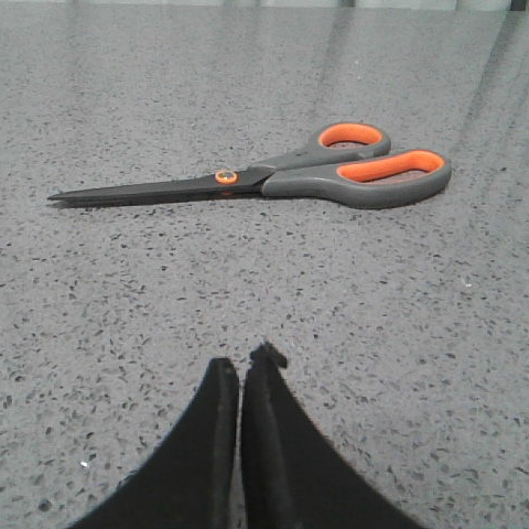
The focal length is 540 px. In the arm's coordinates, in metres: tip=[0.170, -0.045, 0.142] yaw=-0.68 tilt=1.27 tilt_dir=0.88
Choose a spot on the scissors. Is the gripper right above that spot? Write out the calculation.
Scissors: pixel (274, 177)
Going straight down, the gripper lands at: (230, 493)
Gap right in the picture: about 0.018 m
Gap up in the picture: about 0.152 m
Picture right, in the arm's axes = (cos(yaw), sin(yaw)) = (cos(-0.68), sin(-0.68)) = (0.778, -0.629)
Picture up, in the arm's axes = (-sin(yaw), cos(yaw)) = (0.629, 0.778)
Move = gap right * picture right + gap up * picture up = 0.018 * (0.778, -0.629) + 0.152 * (0.629, 0.778) = (0.110, 0.107) m
New position = tip + move = (0.170, -0.045) + (0.110, 0.107) = (0.280, 0.062) m
Distance to move = sqrt(0.110^2 + 0.107^2) = 0.153 m
Lined up (within 0.02 m)? 0.153 >= 0.02, so no
